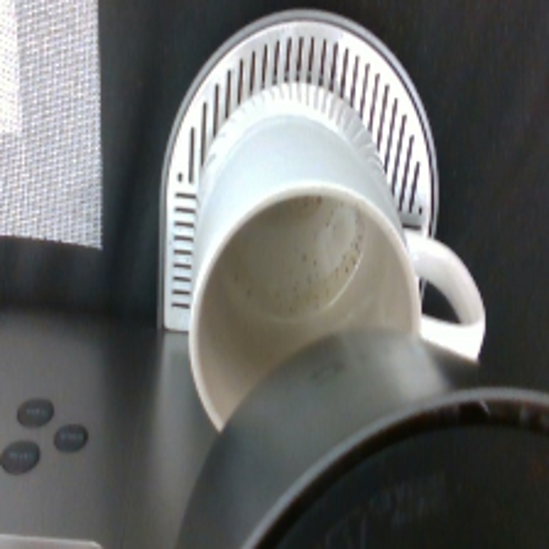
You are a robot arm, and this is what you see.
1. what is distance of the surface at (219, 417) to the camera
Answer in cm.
It's about 25.7 centimeters away.
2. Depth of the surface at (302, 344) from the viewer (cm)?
Around 32.7 centimeters.
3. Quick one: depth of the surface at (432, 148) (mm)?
Looks like 320 millimeters.
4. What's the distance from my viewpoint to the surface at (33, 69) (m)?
Approximately 0.319 meters.
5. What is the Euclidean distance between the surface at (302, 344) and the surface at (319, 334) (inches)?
Roughly 0.4 inches.
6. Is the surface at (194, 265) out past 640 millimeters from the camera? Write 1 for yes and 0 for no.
0
